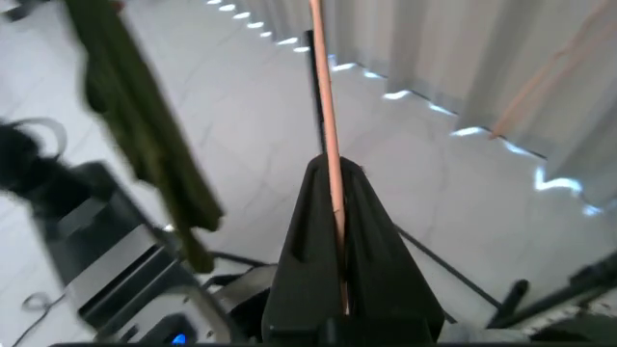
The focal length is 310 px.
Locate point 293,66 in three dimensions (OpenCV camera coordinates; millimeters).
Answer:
(-74, -638, 1870)

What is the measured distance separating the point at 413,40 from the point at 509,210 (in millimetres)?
825

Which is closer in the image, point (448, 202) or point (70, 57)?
point (448, 202)

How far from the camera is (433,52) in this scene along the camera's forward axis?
1.373m

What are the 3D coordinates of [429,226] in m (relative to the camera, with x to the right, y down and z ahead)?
(0.476, 0.201, 1.206)

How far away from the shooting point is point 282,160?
148.4cm

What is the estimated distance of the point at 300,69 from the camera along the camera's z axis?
72.86 inches

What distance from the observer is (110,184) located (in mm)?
538

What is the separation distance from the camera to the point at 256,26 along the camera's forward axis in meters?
2.181

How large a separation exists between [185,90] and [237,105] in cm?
39.4

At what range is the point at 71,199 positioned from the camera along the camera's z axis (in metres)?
0.492

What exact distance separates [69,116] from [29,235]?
2.661 ft

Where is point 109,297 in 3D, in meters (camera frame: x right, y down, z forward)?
(-0.260, 0.163, 0.410)

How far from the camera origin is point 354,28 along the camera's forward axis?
5.438 feet

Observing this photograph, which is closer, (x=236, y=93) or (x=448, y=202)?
(x=448, y=202)

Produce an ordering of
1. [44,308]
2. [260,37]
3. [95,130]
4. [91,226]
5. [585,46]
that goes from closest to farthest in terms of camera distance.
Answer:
[91,226] → [585,46] → [44,308] → [95,130] → [260,37]

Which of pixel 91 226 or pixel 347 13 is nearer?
pixel 91 226

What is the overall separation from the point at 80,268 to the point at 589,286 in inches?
33.89

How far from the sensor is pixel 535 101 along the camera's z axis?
116.3 cm

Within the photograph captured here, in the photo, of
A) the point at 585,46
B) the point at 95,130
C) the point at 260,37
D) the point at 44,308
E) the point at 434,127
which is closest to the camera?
the point at 585,46

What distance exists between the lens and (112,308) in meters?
0.412

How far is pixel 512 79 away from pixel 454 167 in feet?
1.299

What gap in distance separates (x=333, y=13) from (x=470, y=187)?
1.081 metres
